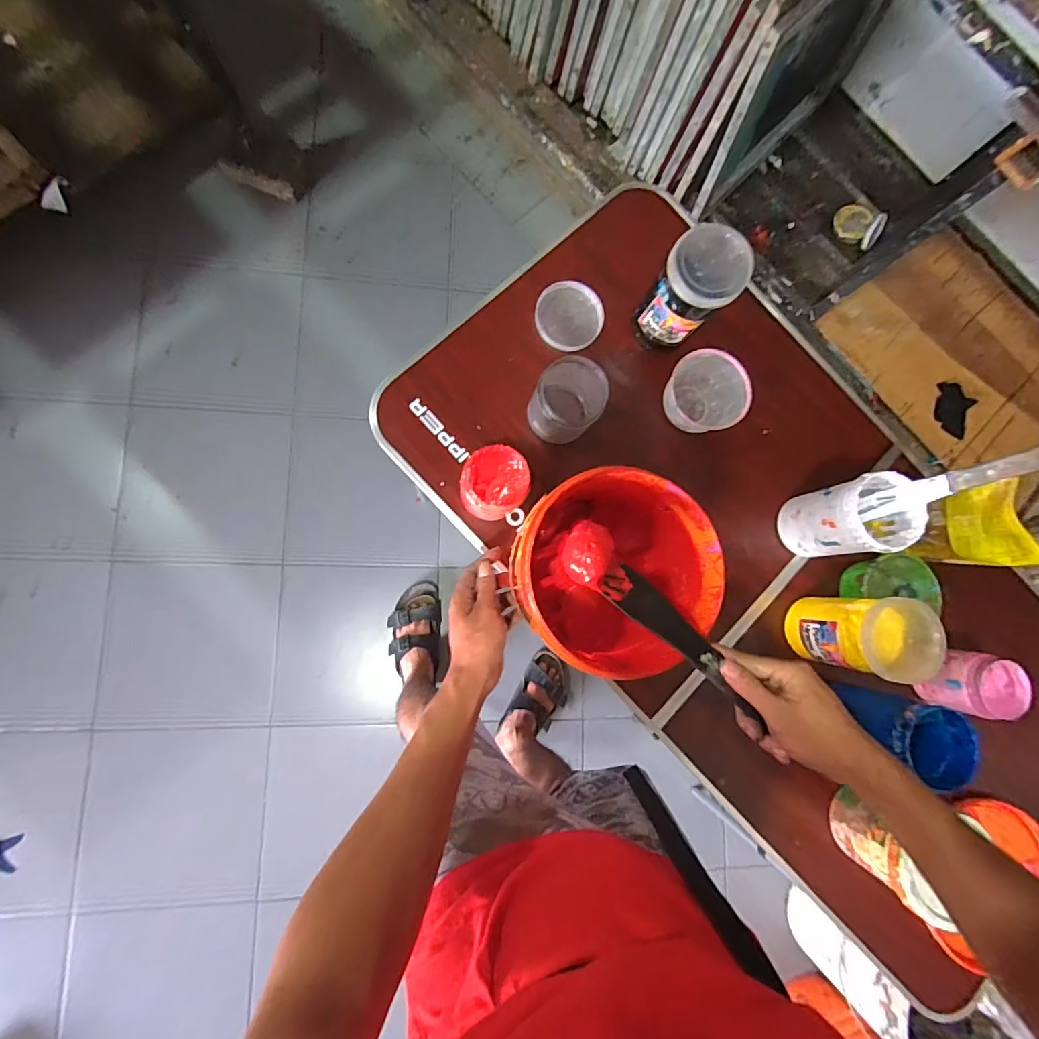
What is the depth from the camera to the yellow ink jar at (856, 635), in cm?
64.8
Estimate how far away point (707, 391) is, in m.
0.678
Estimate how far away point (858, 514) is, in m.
0.620
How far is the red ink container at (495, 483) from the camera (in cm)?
63.4
